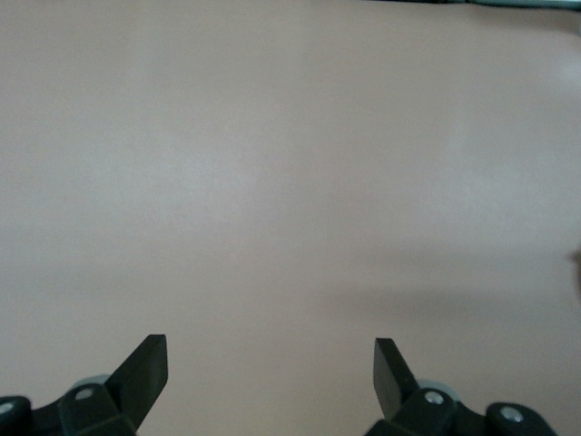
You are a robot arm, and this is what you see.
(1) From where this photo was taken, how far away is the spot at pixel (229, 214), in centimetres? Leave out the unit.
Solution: 56.9
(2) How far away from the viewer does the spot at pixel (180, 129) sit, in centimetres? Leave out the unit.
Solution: 56.6
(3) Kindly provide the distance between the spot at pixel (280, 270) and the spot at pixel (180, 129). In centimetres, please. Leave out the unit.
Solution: 27.9
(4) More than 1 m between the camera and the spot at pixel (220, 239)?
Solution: no
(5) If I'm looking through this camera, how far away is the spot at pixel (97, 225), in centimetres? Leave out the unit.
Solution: 57.6
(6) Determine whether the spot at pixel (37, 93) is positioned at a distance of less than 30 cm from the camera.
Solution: no
